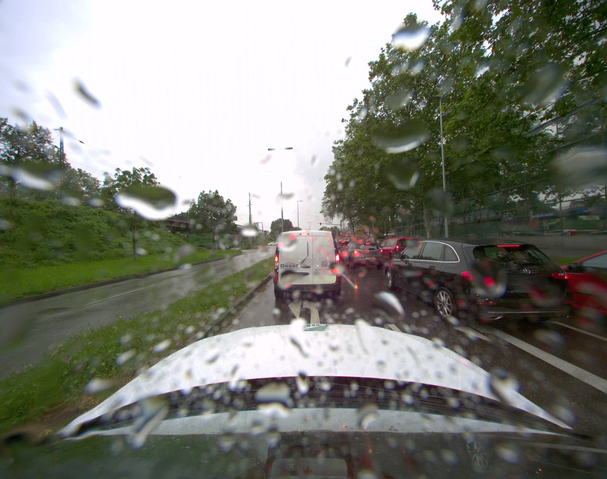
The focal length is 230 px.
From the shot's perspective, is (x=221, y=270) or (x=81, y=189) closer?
(x=221, y=270)

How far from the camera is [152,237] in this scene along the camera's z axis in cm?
2962

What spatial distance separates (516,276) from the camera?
3603 mm

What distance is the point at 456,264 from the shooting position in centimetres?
400

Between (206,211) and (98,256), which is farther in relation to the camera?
(206,211)

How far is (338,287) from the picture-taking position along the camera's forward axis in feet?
18.2

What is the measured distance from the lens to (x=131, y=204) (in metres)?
17.5

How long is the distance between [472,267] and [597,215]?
19.1 metres

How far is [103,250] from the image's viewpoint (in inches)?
784

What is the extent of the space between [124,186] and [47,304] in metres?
10.6

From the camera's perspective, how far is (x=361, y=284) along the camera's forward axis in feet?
37.2

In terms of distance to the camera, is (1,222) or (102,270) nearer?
(102,270)

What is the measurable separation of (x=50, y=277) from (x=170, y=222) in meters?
39.4

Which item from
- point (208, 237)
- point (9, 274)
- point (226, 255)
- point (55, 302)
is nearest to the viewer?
point (55, 302)

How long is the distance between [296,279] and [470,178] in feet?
54.4

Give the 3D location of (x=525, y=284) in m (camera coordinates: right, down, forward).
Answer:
(3.39, 0.72, 3.53)

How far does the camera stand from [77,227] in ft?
68.4

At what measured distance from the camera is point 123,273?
12.2m

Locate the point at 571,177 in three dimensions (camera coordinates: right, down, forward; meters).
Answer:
(24.33, -5.52, 20.92)

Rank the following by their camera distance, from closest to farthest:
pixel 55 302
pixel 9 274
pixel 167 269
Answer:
pixel 55 302 → pixel 9 274 → pixel 167 269

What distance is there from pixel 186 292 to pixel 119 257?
17573mm

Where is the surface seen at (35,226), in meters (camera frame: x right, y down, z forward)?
(-20.15, -0.84, 16.78)

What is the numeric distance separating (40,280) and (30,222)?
13.9 meters
